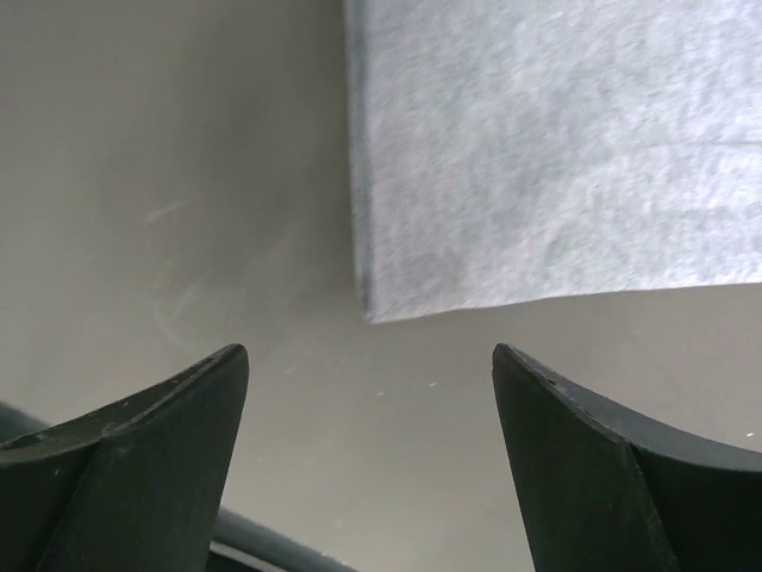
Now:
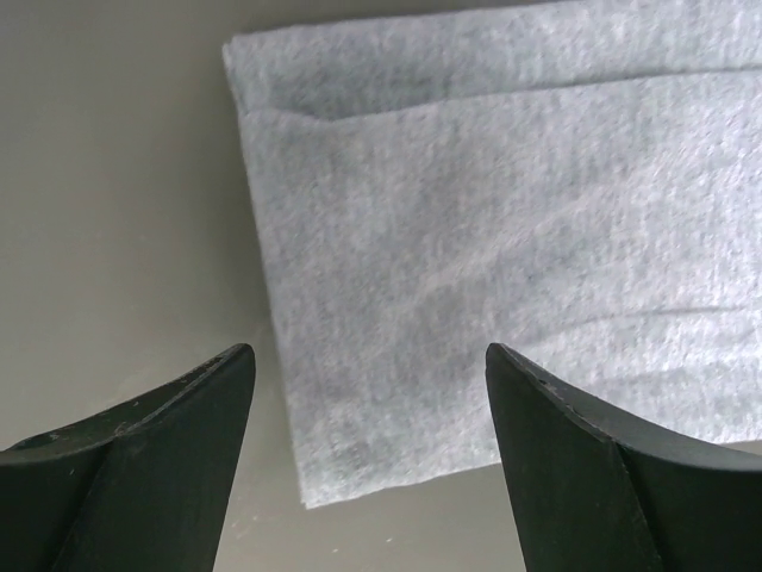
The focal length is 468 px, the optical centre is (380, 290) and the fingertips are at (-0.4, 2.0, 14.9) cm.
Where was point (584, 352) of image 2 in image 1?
[642, 180]
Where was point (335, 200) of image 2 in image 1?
out of view
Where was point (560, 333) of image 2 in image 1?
[624, 156]
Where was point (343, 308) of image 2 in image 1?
[429, 101]
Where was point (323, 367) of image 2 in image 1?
[402, 166]
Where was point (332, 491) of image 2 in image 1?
[402, 301]
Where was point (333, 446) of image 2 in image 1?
[408, 252]
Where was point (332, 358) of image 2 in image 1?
[412, 157]
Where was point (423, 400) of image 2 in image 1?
[492, 215]
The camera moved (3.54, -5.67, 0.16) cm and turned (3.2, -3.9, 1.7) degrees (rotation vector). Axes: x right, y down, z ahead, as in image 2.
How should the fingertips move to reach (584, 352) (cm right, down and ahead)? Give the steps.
Match in image 1: (642, 180)
Lens distortion: small
Corrected for the turn = (642, 180) rotated by (-3.2, 3.9, -1.7) degrees = (679, 195)
Parallax in y = 195 - 352 = -157 px
Pixels from centre = 195 - 290 = -95 px
Depth = (focal length * move down - pixels from centre * move ahead) / parallax = (468 * (-5.67) - (-95) * 0.16) / (-157) = (-2653.56 - (-15.2)) / (-157) = -2638.36 / (-157) = 16.8 cm
Right of the camera = (x - centre x) * depth / focal length = (584 - 380) * 16.8 / 468 = 7.3 cm
Down from the camera = (y - centre y) * depth / focal length = (352 - 290) * 16.8 / 468 = 2.2 cm
From the fingertips = (right, down, depth) - fingertips = (7.3, 2.2, 16.8) - (-0.4, 2.0, 14.9) = (7.7, 0.2, 1.9) cm
If I closed now, would that point be between the fingertips? no
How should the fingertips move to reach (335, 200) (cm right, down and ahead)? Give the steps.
Match in image 1: out of view, so can't triangulate
Depth by eye ~ 13.0 cm
Right of the camera = (x - centre x) * depth / focal length = (335 - 380) * 13.0 / 468 = -1.2 cm
Down from the camera = (y - centre y) * depth / focal length = (200 - 290) * 13.0 / 468 = -2.5 cm
From the fingertips = (right, down, depth) - fingertips = (-1.2, -2.5, 13.0) - (-0.4, 2.0, 14.9) = (-0.8, -4.5, -1.9) cm
If I closed now, would that point be between the fingertips? no
